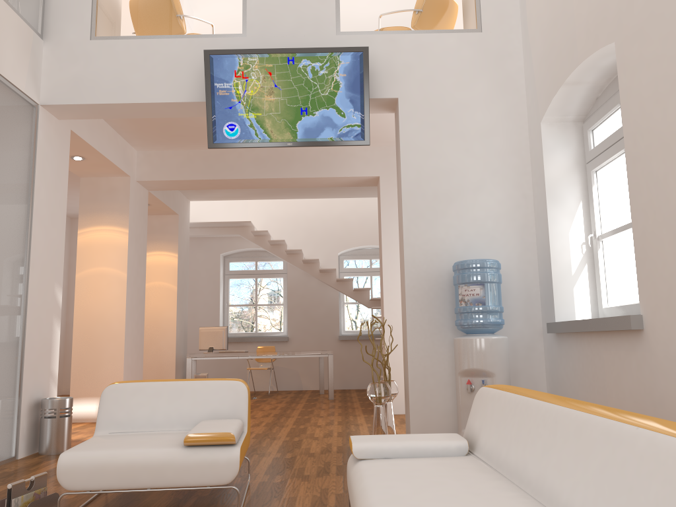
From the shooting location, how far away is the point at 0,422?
177 inches

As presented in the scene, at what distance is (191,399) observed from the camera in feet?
12.0

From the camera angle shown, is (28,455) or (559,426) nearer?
(559,426)

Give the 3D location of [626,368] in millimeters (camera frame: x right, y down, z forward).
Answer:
(1687, 671, 3428)

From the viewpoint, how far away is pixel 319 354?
917 cm

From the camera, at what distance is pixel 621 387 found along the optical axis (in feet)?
11.5

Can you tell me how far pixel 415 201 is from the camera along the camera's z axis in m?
5.00

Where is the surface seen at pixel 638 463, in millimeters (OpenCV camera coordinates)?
(722, 506, 1409)

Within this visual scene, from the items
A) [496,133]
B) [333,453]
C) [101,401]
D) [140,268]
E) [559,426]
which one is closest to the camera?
[559,426]

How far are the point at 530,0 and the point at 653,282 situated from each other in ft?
9.71

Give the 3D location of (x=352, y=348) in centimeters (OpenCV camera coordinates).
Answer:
(28, 181, 1113)

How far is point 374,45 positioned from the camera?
521 cm

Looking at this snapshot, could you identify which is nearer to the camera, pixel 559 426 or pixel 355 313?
pixel 559 426

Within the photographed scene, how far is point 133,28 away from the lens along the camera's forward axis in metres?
5.27

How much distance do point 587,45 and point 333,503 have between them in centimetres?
329

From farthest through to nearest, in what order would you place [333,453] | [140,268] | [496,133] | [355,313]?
[355,313]
[140,268]
[496,133]
[333,453]

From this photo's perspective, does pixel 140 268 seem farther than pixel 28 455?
Yes

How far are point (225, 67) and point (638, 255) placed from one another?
3.49m

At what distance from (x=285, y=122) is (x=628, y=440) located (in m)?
4.03

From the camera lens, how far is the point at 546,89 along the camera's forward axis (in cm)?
462

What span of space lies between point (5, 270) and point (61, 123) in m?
1.65

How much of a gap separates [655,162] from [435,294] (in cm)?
216

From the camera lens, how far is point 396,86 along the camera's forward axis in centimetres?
516
